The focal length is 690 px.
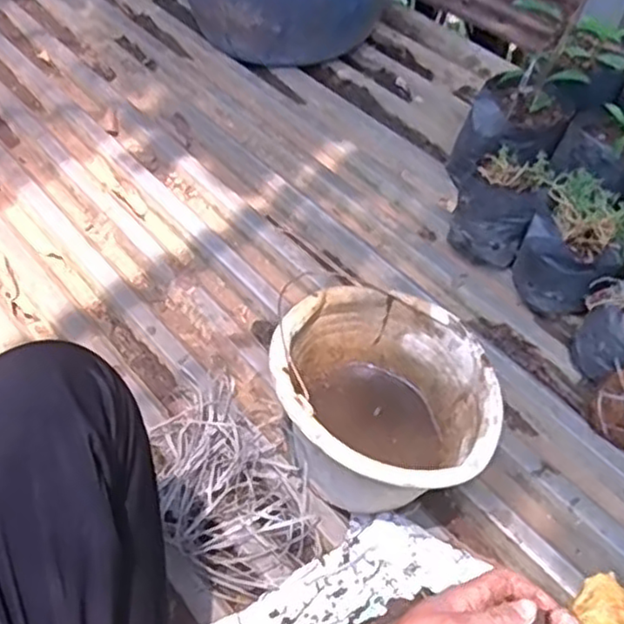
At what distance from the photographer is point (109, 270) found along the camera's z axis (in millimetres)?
1018

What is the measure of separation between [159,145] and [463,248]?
55.1cm

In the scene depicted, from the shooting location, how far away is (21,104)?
1.28m

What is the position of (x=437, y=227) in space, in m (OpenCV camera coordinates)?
(0.197, -0.132, 1.125)

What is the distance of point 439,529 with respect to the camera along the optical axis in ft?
2.50

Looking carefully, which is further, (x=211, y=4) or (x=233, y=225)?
(x=211, y=4)

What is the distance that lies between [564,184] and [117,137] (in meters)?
0.74

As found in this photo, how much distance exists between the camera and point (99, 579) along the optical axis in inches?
16.29

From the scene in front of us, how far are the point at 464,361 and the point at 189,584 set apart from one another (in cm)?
37.9

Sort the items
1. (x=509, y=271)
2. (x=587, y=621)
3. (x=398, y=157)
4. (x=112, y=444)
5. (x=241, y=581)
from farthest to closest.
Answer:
(x=398, y=157) → (x=509, y=271) → (x=241, y=581) → (x=112, y=444) → (x=587, y=621)

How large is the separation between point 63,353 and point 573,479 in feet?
2.13

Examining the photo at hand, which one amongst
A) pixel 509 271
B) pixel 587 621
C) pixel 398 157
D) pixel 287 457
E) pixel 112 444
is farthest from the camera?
pixel 398 157

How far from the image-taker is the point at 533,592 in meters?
0.44

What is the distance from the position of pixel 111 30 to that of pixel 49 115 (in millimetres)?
274

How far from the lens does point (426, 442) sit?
0.79 m

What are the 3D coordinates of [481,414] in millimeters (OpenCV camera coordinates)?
(171, 105, 705)

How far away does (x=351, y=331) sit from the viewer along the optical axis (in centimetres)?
82.0

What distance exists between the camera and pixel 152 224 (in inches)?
43.32

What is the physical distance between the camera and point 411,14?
147.8 centimetres

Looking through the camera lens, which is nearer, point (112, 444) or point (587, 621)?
point (587, 621)

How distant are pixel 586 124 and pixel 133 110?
753 millimetres

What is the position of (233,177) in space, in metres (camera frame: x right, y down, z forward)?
(-0.134, -0.226, 1.176)

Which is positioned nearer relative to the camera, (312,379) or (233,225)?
(312,379)
